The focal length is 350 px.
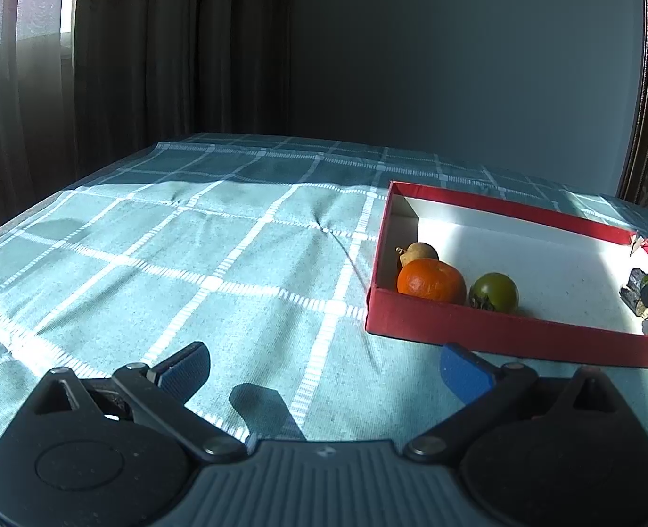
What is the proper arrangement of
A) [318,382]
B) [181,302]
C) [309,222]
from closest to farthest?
1. [318,382]
2. [181,302]
3. [309,222]

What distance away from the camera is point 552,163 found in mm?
939

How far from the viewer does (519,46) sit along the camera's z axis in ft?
2.698

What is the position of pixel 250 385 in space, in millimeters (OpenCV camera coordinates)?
(-37, 61, 167)

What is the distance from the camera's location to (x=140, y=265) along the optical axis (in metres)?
0.248

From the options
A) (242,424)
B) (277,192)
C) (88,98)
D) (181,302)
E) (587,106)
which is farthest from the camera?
(587,106)

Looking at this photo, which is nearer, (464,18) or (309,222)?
(309,222)

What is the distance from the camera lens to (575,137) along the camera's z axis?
2.820ft

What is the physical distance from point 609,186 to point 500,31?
0.606m

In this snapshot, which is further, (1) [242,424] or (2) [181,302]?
(2) [181,302]

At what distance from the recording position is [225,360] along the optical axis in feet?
0.588

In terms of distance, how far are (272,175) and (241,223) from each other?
14.2 cm

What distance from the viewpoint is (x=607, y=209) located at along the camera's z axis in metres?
0.474

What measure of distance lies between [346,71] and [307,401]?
1211 mm

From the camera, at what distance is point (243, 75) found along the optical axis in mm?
1053

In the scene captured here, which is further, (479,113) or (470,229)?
(479,113)

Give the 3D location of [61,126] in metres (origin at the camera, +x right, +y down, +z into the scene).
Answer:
(-0.603, -0.311, 0.591)

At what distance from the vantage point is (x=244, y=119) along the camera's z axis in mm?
1130

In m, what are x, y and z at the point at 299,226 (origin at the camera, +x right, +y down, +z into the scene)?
(-0.023, -0.033, 0.317)

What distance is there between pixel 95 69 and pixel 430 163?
2.592ft

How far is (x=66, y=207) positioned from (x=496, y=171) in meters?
0.665

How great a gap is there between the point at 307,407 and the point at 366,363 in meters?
0.044

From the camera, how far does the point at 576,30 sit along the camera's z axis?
2.277 feet
